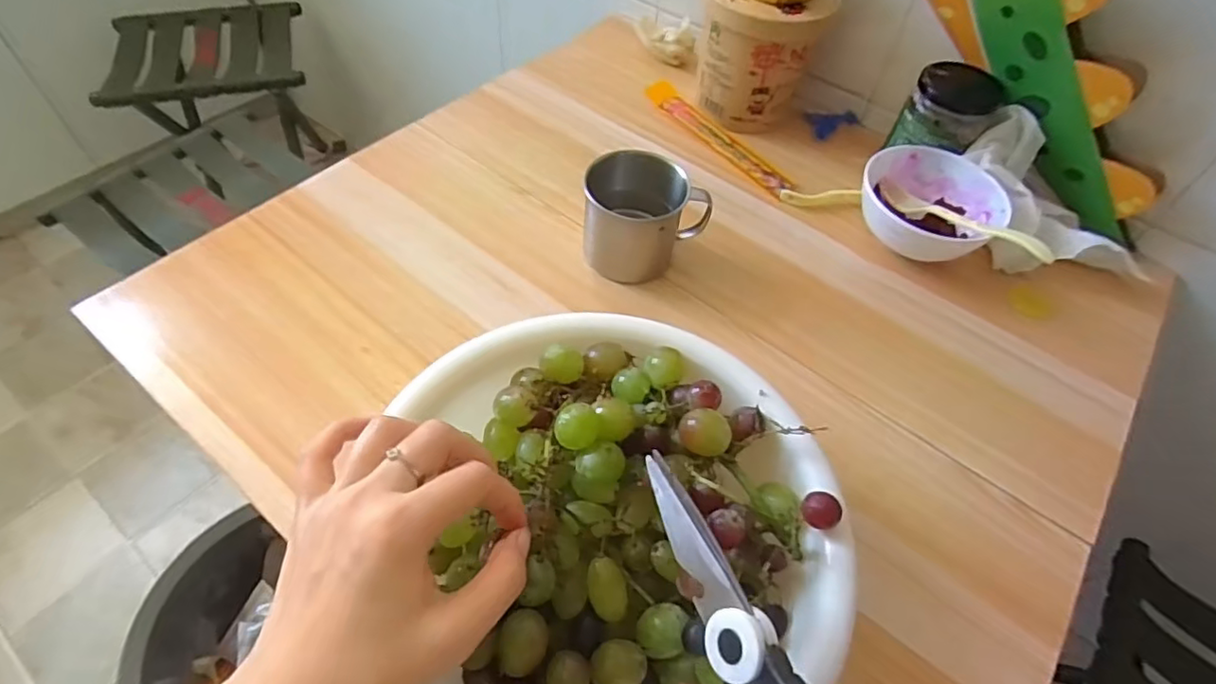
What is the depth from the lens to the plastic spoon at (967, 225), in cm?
46.7
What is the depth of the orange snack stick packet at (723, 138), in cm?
56.7
